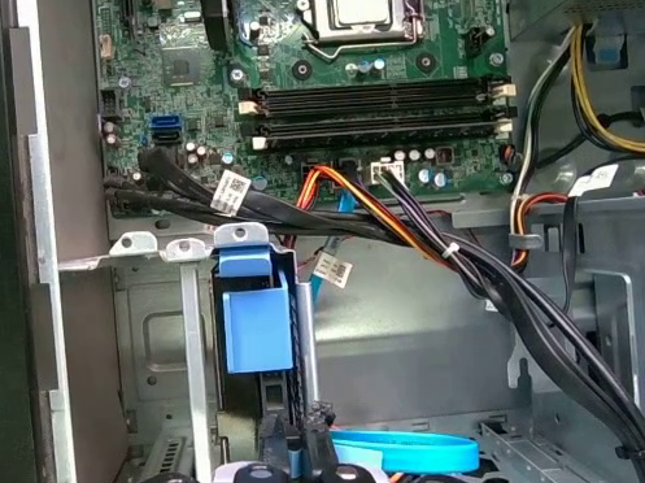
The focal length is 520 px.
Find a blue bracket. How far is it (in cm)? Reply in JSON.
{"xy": [257, 314], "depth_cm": 16.4}
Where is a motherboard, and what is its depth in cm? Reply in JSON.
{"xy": [269, 49], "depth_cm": 30.2}
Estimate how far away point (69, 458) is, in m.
0.15
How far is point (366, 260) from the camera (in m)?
0.32
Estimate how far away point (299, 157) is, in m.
0.30
